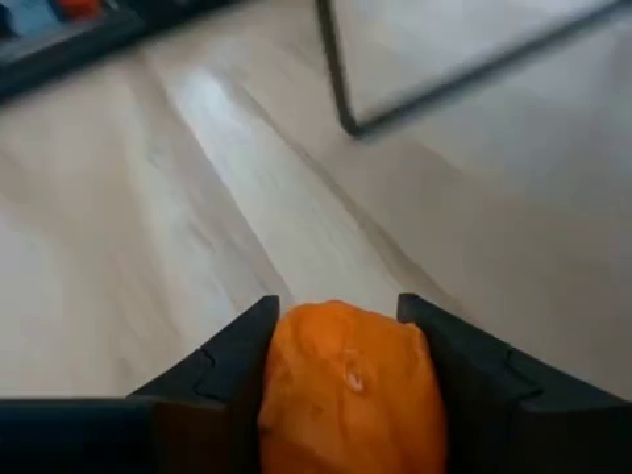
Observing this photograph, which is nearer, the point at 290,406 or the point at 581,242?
the point at 290,406

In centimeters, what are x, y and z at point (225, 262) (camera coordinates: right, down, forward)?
(-4.0, 1.1, 18.7)

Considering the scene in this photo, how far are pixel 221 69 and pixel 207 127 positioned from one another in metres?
0.084

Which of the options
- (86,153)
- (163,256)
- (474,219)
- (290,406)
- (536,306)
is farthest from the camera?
(86,153)

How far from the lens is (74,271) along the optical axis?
0.668ft

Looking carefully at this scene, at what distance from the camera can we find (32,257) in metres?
0.219

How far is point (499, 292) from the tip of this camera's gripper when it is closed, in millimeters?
71

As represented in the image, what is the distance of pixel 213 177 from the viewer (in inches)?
9.20

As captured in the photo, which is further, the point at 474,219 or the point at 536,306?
the point at 474,219

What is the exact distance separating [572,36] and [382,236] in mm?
185

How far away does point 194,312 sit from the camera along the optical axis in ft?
0.562

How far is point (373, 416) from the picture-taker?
0.230ft

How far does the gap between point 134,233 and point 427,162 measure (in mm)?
150

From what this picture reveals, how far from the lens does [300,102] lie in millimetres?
269

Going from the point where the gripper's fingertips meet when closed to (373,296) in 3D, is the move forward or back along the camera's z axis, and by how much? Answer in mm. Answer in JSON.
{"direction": "forward", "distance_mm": 50}

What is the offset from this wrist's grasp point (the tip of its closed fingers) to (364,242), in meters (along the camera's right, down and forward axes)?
(0.014, -0.017, 0.069)

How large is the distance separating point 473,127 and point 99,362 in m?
0.202

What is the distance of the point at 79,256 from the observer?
8.29 inches

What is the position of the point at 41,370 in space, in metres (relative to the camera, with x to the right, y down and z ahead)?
(-0.112, 0.055, 0.167)

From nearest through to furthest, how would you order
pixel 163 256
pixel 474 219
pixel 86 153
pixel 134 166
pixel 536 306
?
pixel 536 306 → pixel 474 219 → pixel 163 256 → pixel 134 166 → pixel 86 153

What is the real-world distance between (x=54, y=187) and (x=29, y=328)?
114 millimetres

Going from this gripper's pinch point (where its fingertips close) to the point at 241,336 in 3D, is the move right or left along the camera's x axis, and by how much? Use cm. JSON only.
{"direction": "left", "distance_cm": 1.9}

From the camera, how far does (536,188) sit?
18.0 cm

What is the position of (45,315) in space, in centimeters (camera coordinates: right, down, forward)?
(-12.4, 3.6, 18.7)

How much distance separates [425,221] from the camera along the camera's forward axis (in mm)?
180

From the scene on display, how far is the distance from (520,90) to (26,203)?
296 millimetres

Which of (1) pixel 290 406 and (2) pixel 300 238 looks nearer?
(1) pixel 290 406
